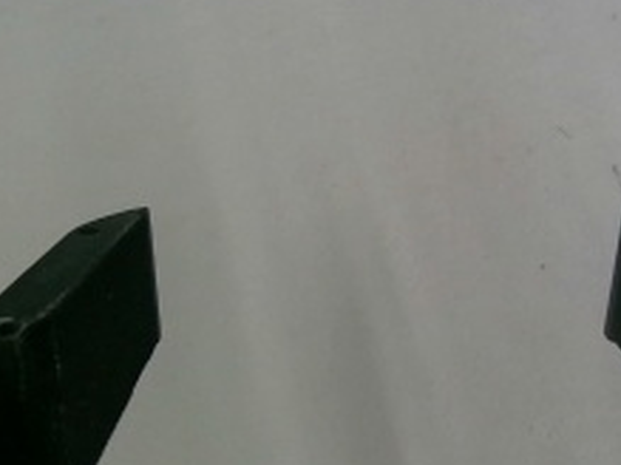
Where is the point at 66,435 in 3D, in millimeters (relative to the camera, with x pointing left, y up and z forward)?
(29, -24, 75)

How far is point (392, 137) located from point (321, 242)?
4.5cm

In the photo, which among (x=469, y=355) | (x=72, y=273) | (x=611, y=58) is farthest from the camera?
(x=611, y=58)

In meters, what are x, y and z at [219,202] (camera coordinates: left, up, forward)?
(0.031, 0.010, 0.212)

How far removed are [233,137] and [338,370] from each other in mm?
87

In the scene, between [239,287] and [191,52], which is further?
[191,52]

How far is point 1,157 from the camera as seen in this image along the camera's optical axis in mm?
220

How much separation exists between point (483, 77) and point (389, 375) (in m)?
0.110

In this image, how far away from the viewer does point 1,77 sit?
227mm

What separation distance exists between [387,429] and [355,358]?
0.077 feet

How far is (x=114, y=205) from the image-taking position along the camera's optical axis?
0.214 metres

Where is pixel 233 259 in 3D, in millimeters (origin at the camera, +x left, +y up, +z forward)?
(25, -9, 207)

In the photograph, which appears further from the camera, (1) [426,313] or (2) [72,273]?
(1) [426,313]

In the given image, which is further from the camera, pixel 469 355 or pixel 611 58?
pixel 611 58

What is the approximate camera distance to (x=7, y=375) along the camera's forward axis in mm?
69

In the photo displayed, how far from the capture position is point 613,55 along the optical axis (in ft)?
0.716

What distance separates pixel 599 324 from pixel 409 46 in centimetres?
11.6

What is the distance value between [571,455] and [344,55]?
0.502 feet

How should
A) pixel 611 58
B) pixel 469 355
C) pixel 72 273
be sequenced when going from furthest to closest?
pixel 611 58 > pixel 469 355 > pixel 72 273

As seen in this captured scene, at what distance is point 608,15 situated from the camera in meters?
0.222

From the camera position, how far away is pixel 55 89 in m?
0.225

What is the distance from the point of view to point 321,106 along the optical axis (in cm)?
21.9

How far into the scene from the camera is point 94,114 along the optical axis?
22.2cm
